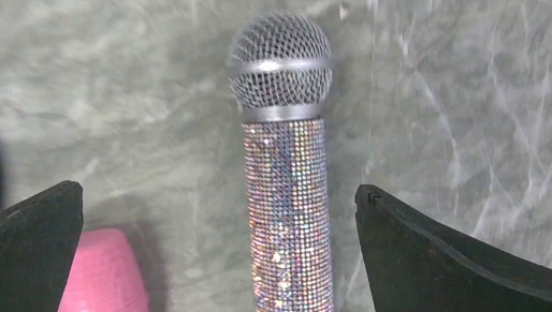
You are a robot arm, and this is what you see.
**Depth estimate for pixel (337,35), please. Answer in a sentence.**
Along the camera's viewing axis, pixel (337,35) is 0.247 m out.

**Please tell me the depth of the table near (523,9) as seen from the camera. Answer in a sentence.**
The distance between the lens and the table near (523,9) is 0.250 m.

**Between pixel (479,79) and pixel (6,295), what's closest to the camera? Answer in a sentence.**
Between pixel (479,79) and pixel (6,295), the lens is nearest to pixel (6,295).

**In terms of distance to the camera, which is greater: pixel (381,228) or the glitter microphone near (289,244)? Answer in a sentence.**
From the camera's viewpoint, the farther of pixel (381,228) and the glitter microphone near (289,244) is the glitter microphone near (289,244).

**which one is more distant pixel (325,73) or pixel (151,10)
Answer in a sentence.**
Between pixel (325,73) and pixel (151,10), the one lying at greater depth is pixel (151,10).

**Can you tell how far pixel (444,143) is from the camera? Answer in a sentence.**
Pixel (444,143) appears at a camera distance of 0.254 m.

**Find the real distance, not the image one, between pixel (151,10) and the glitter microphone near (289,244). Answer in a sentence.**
The vector from pixel (151,10) to the glitter microphone near (289,244) has a length of 0.141 m.

